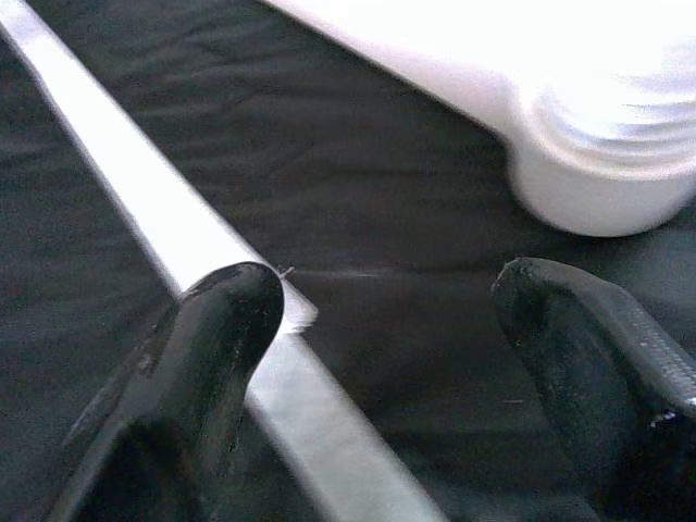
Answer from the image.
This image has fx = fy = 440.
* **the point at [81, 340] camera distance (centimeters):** 16
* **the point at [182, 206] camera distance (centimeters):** 19
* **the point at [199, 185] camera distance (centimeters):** 19
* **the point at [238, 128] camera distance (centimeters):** 20
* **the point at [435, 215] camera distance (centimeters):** 15
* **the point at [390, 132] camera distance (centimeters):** 18
